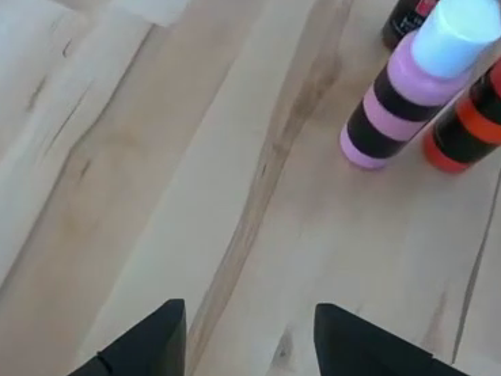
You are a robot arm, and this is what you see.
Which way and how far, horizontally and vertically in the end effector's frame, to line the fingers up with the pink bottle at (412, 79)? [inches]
Move 3.0in to the right and 2.3in up.

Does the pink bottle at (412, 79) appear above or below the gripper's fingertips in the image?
The pink bottle at (412, 79) appears above the gripper's fingertips in the image.

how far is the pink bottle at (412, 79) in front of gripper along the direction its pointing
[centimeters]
Around 10.4cm to go.

